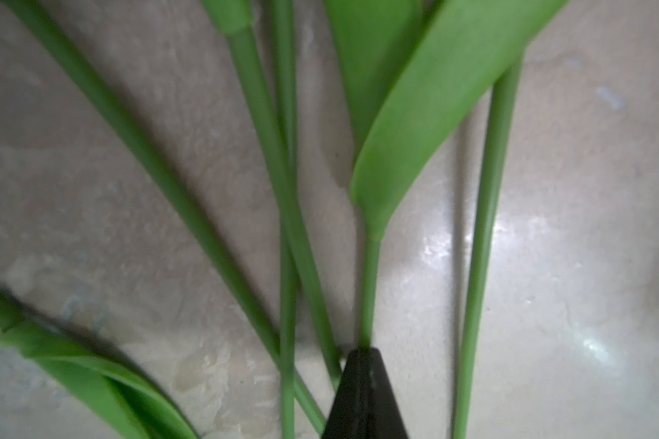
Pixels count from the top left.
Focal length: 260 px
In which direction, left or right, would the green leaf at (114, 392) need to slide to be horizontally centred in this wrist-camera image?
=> right
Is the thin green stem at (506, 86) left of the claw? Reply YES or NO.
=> NO
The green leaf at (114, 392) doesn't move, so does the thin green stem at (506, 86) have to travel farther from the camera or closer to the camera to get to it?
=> farther
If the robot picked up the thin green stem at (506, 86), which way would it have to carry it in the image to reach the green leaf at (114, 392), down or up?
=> down
